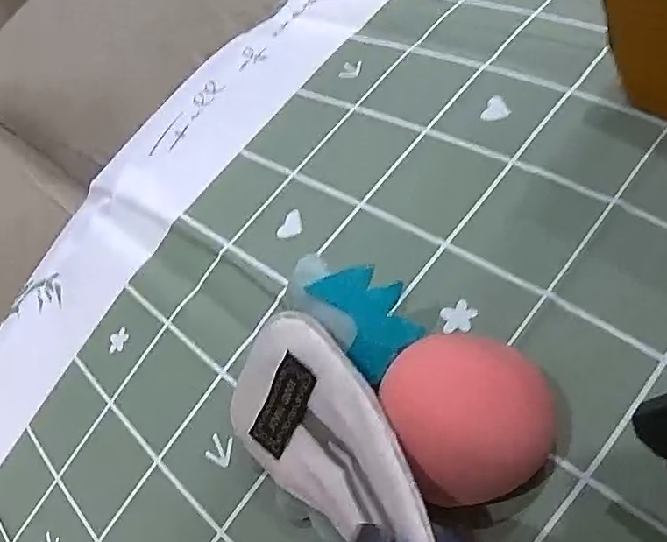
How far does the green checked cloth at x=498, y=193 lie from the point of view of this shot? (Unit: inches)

I'd estimate 10 in.

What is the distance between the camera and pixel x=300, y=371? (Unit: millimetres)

Around 201 mm.

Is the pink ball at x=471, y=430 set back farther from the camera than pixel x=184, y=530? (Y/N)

N

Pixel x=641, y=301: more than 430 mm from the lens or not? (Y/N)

N

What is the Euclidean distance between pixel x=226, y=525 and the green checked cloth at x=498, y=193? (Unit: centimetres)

Estimated: 17 cm.

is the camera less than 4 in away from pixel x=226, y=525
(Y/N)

N

